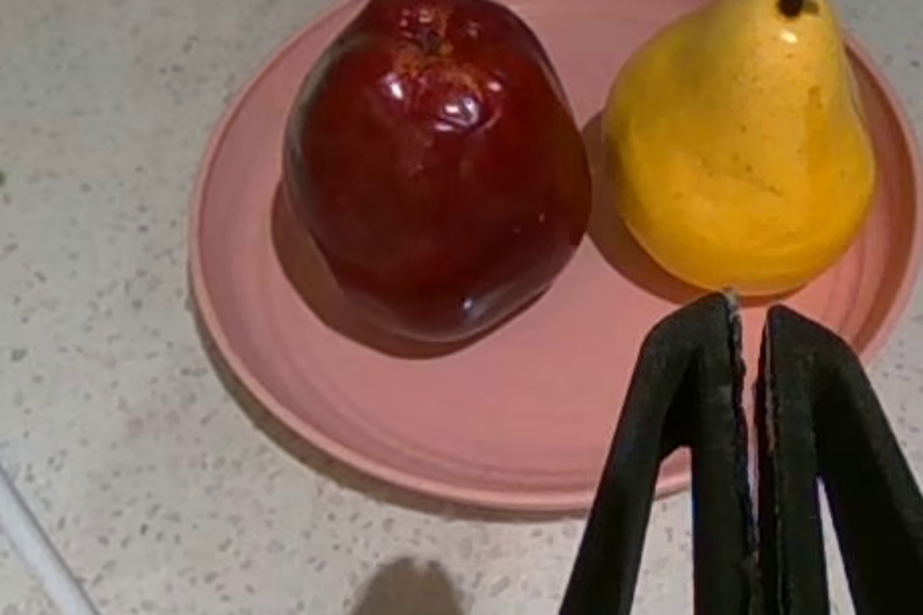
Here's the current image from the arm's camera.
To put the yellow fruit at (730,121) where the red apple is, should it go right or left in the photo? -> Left.
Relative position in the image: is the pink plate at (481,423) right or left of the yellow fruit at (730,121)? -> Left.
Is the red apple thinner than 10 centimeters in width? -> Yep.
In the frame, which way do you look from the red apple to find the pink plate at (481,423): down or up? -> Down.
